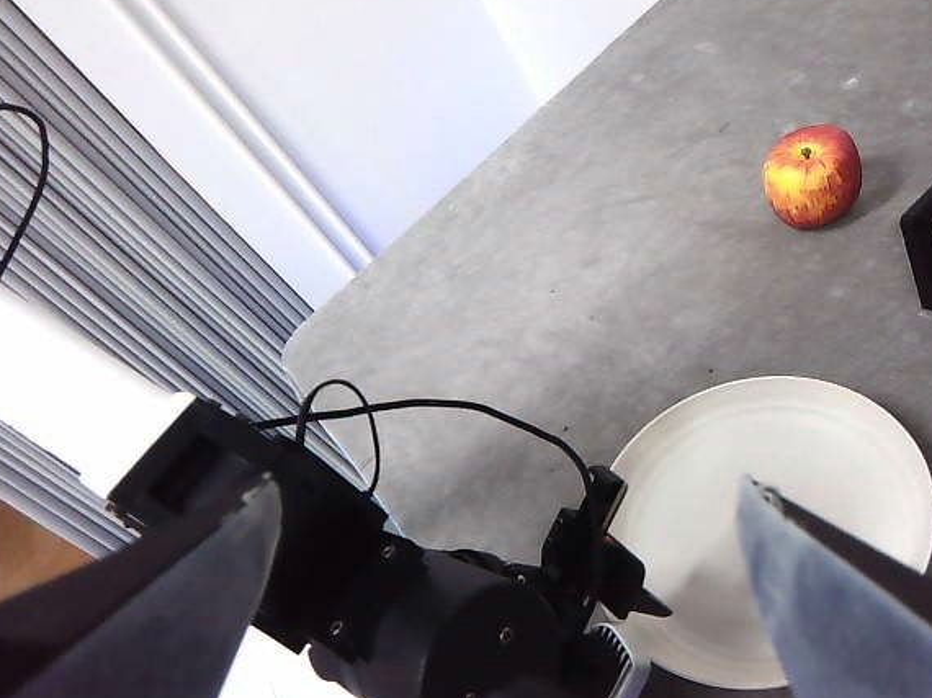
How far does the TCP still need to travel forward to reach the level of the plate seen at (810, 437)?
300mm

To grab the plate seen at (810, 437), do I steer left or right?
right

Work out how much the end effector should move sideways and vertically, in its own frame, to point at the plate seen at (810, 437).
right 182mm / down 147mm

